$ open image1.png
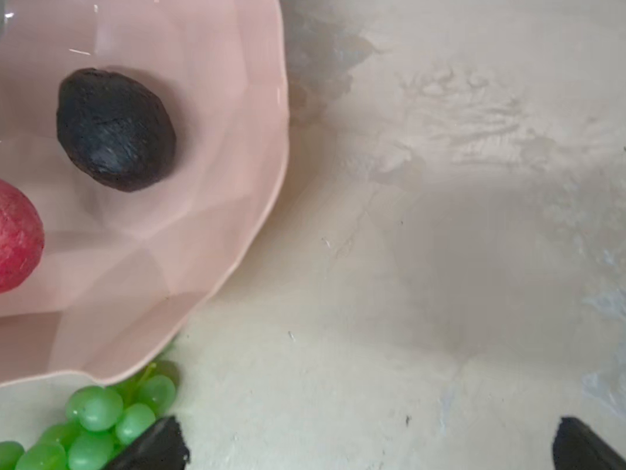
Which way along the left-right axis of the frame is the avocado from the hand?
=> Left
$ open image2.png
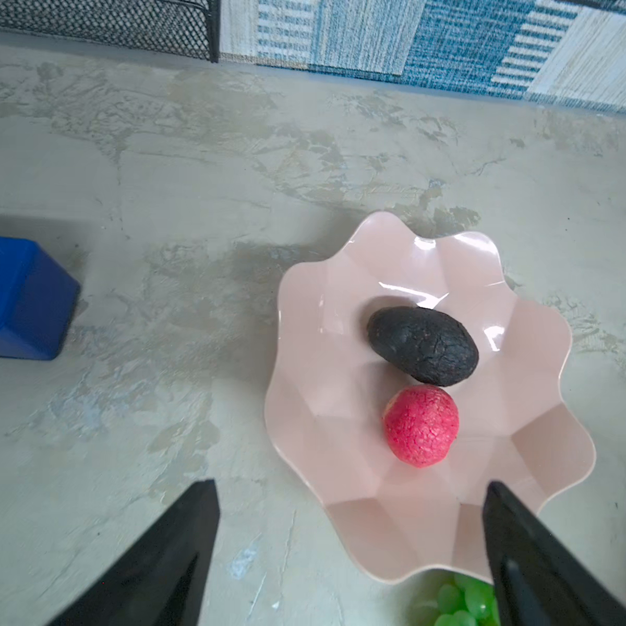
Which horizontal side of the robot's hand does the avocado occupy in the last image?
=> Right
